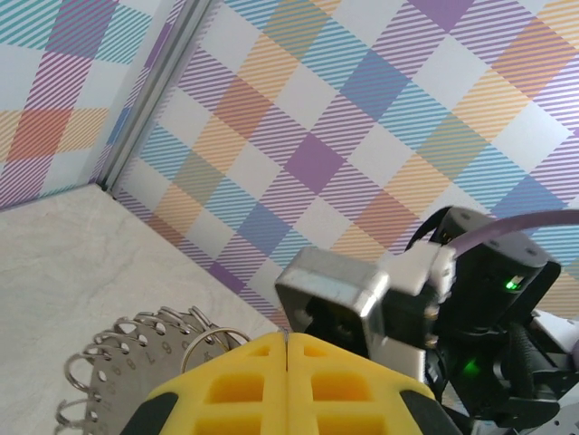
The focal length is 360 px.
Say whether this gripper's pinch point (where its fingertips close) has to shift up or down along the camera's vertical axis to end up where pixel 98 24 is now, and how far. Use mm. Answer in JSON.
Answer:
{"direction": "up", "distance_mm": 304}

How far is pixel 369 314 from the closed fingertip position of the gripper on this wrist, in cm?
4.4

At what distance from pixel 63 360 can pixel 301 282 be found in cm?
42.2

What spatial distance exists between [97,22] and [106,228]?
13.24 inches

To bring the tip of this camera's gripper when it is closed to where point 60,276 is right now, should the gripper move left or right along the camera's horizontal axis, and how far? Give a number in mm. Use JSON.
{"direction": "left", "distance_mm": 325}

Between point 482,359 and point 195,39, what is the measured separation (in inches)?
26.54

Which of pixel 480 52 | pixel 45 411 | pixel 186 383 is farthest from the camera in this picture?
pixel 480 52

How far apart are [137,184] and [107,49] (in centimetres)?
31.3

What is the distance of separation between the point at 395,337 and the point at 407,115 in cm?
56.8

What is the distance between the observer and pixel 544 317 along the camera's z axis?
0.919 ft

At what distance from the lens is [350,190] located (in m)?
0.69

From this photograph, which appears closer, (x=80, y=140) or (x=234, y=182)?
(x=80, y=140)

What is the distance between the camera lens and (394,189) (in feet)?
2.21

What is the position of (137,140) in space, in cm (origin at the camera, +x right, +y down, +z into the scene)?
(-30.6, -16.1, 73.6)

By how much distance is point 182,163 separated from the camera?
74.7cm

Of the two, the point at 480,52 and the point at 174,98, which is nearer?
the point at 480,52

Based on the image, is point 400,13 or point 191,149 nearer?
point 400,13

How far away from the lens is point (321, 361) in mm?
74

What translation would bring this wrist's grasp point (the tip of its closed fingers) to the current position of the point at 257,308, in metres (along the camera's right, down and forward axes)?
(-0.062, 0.170, 0.718)

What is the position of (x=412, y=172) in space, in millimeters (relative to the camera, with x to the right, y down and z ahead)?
(239, -85, 657)

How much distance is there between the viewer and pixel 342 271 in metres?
0.14

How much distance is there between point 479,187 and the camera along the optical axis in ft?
2.10

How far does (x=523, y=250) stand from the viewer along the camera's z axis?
19.1cm

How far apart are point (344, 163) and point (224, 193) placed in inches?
10.01

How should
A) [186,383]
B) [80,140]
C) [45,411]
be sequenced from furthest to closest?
1. [80,140]
2. [45,411]
3. [186,383]

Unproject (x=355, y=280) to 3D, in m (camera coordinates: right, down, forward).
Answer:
(0.026, 0.023, 0.131)

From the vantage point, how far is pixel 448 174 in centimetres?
64.6
